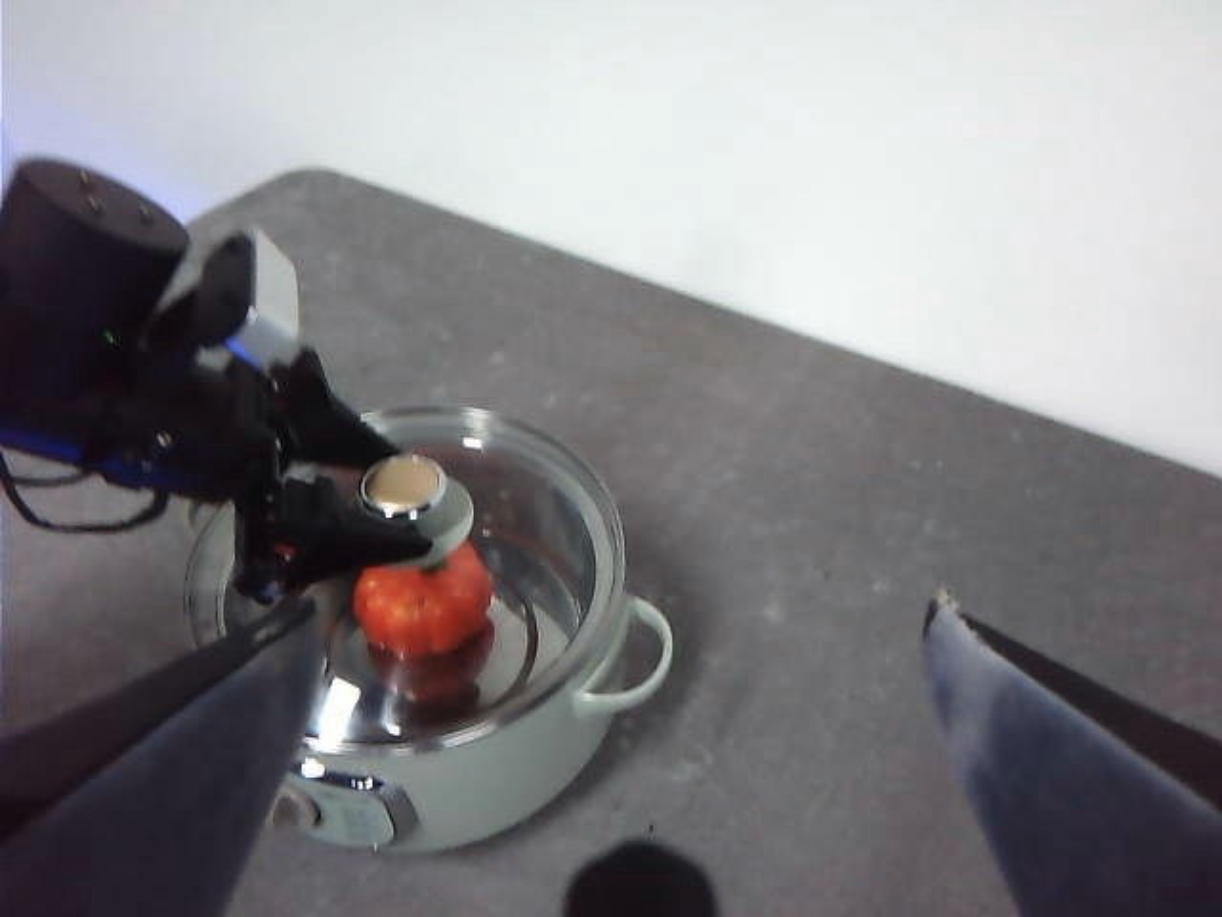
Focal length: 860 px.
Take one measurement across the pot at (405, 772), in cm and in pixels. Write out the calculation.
Physical size ≈ 24.6 cm
Edges: (453, 846), (525, 428)
Size in pixels = √((525 - 453)² + (846 - 428)²) = 424 px
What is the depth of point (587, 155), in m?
0.88
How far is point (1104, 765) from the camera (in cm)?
9.1
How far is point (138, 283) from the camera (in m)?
0.33
